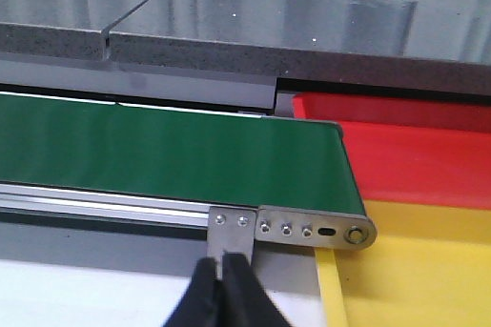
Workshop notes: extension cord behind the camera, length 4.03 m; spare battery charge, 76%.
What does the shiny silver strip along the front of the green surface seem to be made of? Metal
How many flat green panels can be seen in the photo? There is one flat green panel.
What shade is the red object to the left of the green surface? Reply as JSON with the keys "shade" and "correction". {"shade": "bright red", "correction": "The red object is to the right of the green surface, not to the left."}
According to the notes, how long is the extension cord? 4.03 m
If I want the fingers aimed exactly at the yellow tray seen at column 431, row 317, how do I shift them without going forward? 14.5 cm right, then 14.5 cm down
